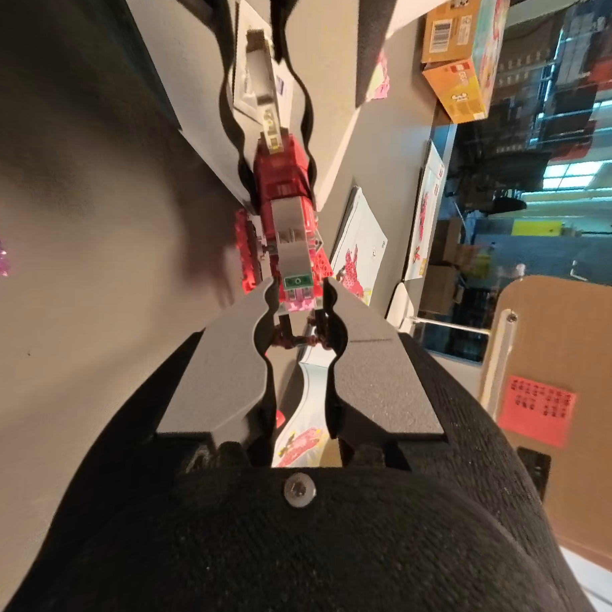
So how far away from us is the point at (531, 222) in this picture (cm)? About 491.1 cm
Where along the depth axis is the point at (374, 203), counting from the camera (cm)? About 33.9 cm
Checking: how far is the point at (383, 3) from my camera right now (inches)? About 3.4 in
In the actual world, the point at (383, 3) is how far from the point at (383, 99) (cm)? About 27.1 cm
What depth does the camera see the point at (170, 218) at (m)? About 0.144 m
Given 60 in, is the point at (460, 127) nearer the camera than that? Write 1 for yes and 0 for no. 0
